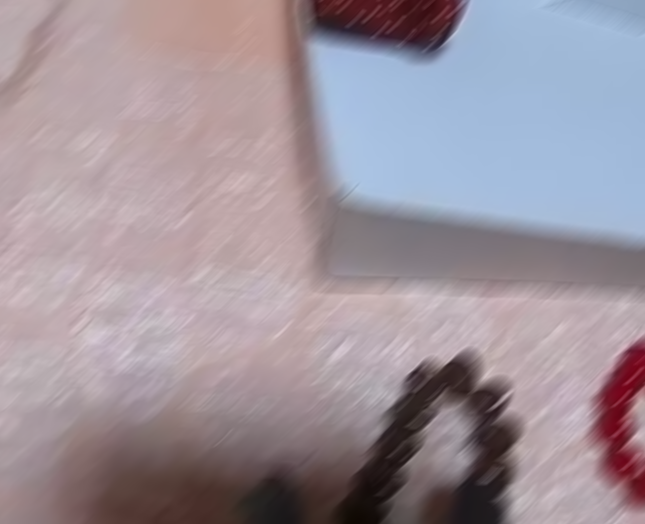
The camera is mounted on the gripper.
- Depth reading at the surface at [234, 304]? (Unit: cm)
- 14.9 cm
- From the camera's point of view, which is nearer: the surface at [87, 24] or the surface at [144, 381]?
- the surface at [144, 381]
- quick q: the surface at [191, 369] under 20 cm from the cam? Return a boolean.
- true
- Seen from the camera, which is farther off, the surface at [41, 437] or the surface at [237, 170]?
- the surface at [237, 170]
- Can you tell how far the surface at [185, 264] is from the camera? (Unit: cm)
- 15.4 cm
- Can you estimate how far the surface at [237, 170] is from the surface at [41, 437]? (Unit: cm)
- 9.5 cm
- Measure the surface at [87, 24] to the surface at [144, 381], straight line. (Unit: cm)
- 16.2 cm
